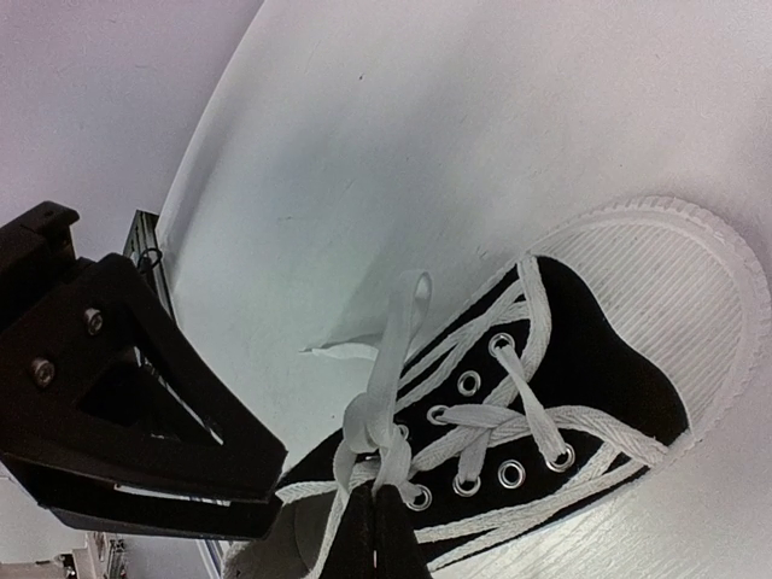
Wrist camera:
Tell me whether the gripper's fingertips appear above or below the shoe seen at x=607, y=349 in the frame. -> In the frame, the gripper's fingertips are below the shoe seen at x=607, y=349.
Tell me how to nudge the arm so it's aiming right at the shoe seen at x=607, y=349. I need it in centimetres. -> Pointing the fingers straight at the shoe seen at x=607, y=349 calls for a shift of 6.4cm to the right and 2.5cm up.
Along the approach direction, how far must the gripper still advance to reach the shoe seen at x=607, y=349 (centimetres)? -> In the pointing direction, the distance still to close between the jaws and the shoe seen at x=607, y=349 is 2.6cm.
